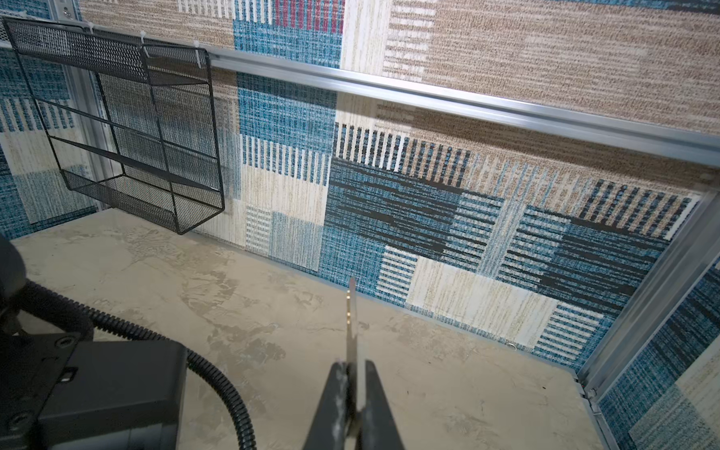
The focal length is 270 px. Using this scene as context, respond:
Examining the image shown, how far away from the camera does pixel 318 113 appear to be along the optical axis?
50.9 cm

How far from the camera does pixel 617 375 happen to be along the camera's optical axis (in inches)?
18.75

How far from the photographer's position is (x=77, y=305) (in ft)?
0.49

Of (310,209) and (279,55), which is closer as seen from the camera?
(279,55)

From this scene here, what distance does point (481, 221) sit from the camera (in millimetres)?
493

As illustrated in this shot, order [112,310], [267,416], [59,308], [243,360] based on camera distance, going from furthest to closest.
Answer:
[112,310], [243,360], [267,416], [59,308]

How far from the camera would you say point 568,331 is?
510mm

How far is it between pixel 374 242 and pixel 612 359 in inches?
17.73

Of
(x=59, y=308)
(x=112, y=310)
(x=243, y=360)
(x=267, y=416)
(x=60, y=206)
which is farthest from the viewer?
(x=60, y=206)

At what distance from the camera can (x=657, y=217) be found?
1.351ft

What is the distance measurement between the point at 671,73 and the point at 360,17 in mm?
417

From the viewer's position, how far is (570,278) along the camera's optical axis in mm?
479

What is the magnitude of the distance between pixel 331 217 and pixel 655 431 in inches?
23.17

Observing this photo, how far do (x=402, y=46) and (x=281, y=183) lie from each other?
0.34 metres

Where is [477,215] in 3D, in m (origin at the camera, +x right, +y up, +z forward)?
(0.209, 0.016, 0.491)

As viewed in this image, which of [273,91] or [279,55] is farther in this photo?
[273,91]

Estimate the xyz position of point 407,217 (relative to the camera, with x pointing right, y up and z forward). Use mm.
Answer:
(91, 13, 531)

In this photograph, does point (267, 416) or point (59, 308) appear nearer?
point (59, 308)

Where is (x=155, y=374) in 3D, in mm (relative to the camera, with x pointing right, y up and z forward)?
(-104, -71, 135)

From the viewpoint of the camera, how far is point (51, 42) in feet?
1.43

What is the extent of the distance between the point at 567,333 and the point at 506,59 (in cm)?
45.8

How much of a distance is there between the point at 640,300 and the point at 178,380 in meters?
0.62

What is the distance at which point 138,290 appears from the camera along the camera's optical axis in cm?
48.4
